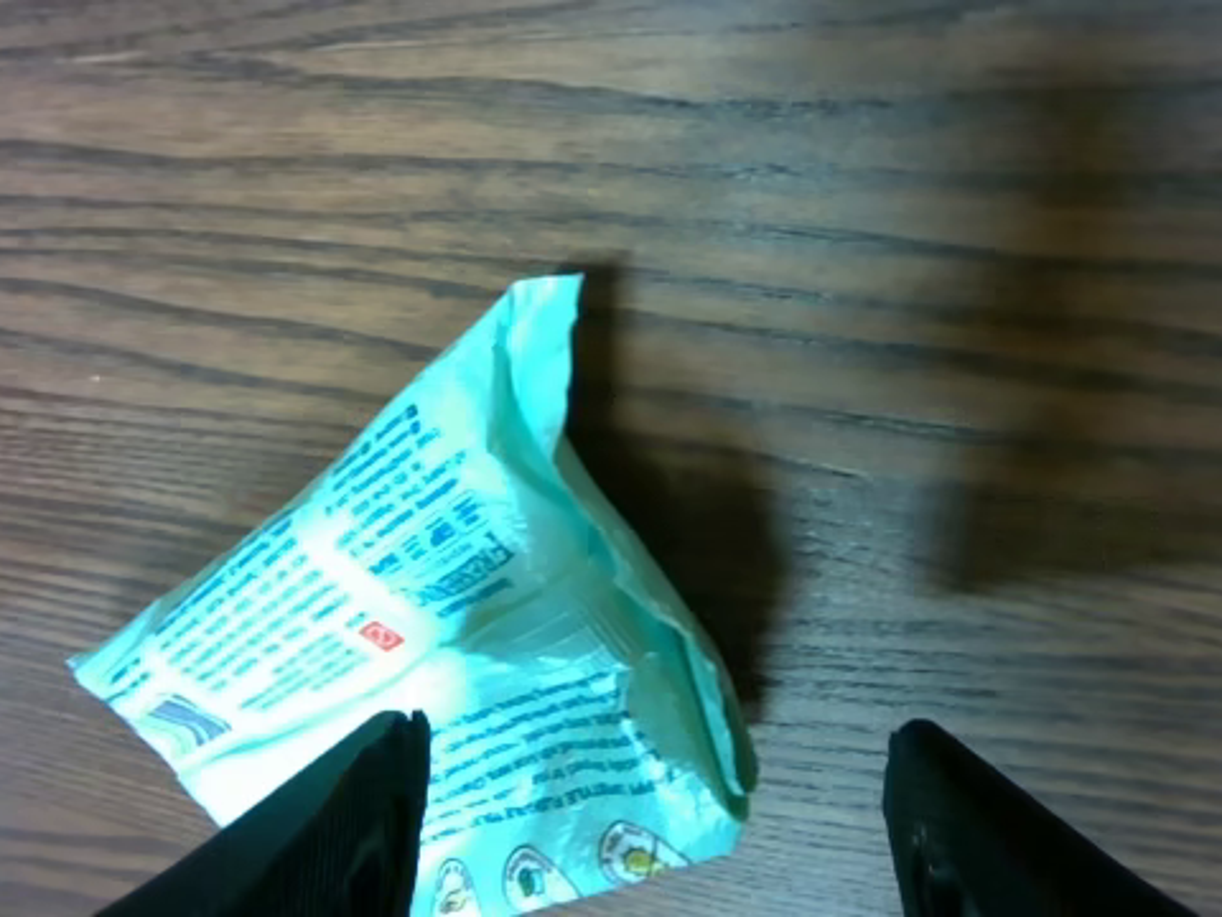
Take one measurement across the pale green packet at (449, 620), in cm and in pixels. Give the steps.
True size ≈ 6.7 cm
Endpoints: (324, 473), (660, 869)
Apparent size = √((660 − 324)² + (869 − 473)²) = 519 px
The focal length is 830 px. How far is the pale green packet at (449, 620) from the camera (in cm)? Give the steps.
Depth = focal length × true size ÷ apparent size = 830 × 6.7 ÷ 519 = 10.7 cm
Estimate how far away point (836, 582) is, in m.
0.11
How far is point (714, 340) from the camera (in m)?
0.10
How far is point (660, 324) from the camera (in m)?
0.11
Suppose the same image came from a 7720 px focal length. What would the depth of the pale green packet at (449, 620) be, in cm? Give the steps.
Depth = focal length × true size ÷ apparent size = 7720 × 6.7 ÷ 519 = 99.7 cm
